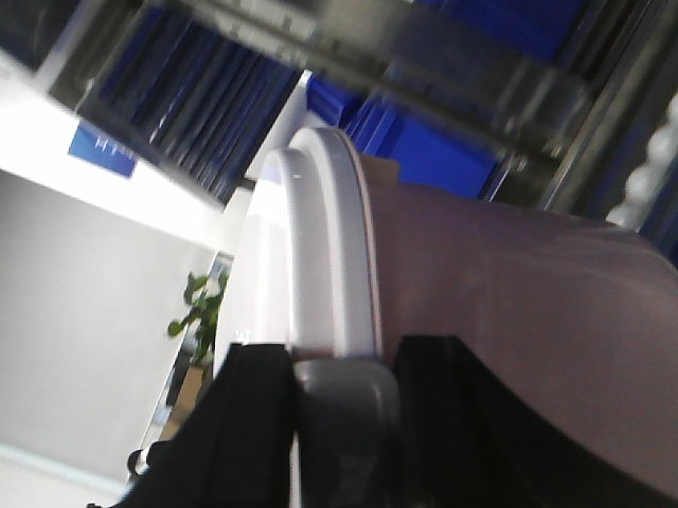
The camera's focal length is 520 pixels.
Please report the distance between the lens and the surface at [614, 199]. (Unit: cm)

roughly 43.5 cm

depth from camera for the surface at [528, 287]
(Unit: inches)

roughly 5.3 in

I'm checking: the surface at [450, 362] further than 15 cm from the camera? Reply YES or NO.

NO

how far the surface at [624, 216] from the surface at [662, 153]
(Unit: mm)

roughly 55 mm

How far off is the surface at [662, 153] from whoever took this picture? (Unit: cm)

roughly 41.3 cm

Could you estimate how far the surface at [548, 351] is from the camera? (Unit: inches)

roughly 5.2 in

